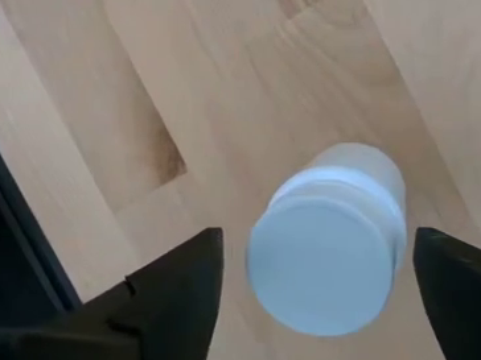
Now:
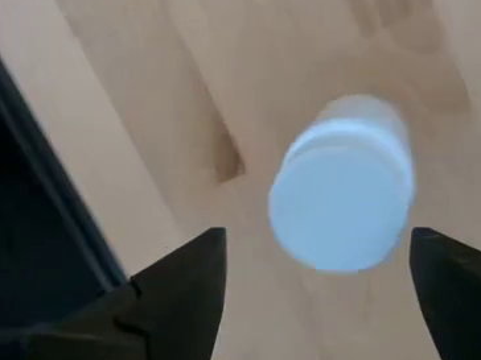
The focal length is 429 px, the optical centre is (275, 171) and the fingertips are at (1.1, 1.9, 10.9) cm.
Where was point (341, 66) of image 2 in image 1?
[269, 51]
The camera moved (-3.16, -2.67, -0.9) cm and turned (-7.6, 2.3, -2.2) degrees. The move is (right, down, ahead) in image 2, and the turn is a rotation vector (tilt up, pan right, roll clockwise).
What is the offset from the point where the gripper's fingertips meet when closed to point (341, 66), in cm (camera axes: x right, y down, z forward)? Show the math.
Match in image 1: (269, 51)
Lens distortion: small
With the camera's turn undone = (269, 51) rotated by (7.6, -2.3, 2.2) degrees = (257, -14)
Parallax in x = 257 - 341 = -84 px
Pixels from centre = 257 - 275 = -18 px
Depth = (focal length × move right - pixels from centre × move ahead) / parallax = (429 × (-3.16) - (-18) × (-0.9)) / (-84) = (-1355.64 - 16.2) / (-84) = -1371.84 / (-84) = 16.3 cm
Right of the camera = (x - centre x) × depth / focal length = (341 - 275) × 16.3 / 429 = 2.5 cm
Down from the camera = (y - centre y) × depth / focal length = (66 - 171) × 16.3 / 429 = -4.0 cm
Offset = (right, down, depth) - fingertips = (2.5, -4.0, 16.3) - (1.1, 1.9, 10.9) = (1.4, -5.9, 5.4) cm
Between the fingers? no
